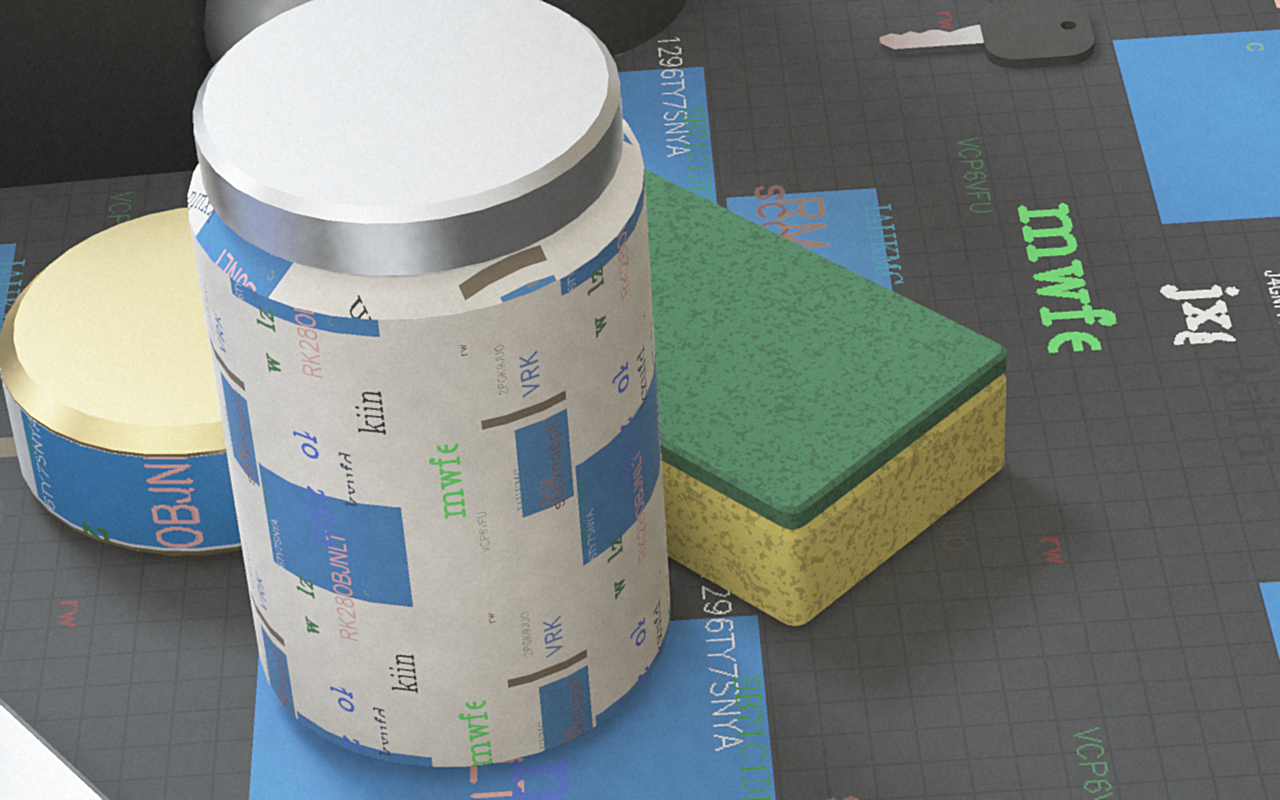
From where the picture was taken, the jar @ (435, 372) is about 23.7 inches away.
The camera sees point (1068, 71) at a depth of 33.4 inches.
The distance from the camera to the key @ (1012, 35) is 33.7 inches.
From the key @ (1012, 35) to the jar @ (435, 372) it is 11.7 inches.
